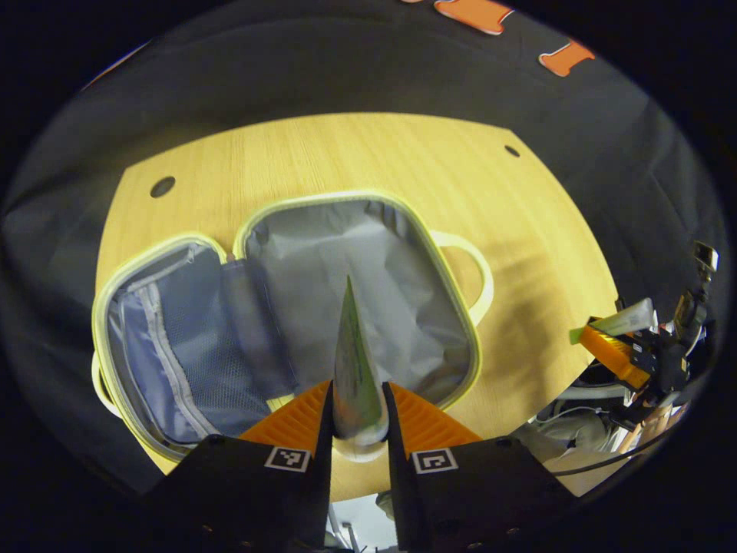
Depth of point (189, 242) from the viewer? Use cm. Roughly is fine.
23 cm.
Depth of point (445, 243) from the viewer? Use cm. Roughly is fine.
38 cm.
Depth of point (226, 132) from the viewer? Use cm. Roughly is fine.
38 cm.
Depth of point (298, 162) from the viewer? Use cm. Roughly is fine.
38 cm.
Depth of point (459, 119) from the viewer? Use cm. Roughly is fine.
53 cm.
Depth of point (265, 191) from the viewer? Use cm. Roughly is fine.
35 cm.
